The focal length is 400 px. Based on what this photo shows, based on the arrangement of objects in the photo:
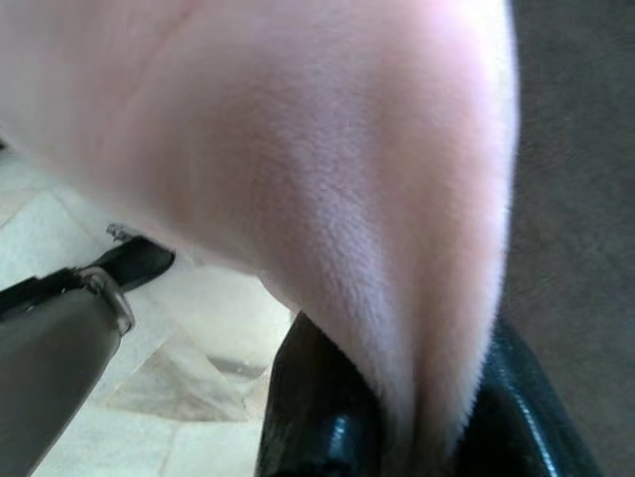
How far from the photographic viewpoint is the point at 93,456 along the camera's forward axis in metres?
0.671

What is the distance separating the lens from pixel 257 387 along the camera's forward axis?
0.704 m

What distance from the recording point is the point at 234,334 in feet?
2.258

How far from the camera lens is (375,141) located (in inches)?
2.21

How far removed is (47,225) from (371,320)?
2.532 ft

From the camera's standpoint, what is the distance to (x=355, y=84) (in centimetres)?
5.6

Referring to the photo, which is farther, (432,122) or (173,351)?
(173,351)

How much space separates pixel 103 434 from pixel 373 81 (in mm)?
812

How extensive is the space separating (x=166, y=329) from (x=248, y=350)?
144 mm

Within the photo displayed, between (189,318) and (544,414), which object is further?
(189,318)

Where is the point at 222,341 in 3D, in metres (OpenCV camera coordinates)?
(-0.162, 0.195, 0.687)

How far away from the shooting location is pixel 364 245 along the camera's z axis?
0.055m

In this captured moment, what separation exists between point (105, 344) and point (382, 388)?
31.4 centimetres

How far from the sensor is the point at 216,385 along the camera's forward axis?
69.5 cm

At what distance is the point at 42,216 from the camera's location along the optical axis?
26.51 inches

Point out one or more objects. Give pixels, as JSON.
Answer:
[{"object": "pink fabric", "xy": [327, 169]}]

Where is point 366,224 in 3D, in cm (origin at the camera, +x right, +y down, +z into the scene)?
(0.7, -0.1, 5.5)

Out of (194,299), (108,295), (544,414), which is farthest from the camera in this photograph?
(194,299)
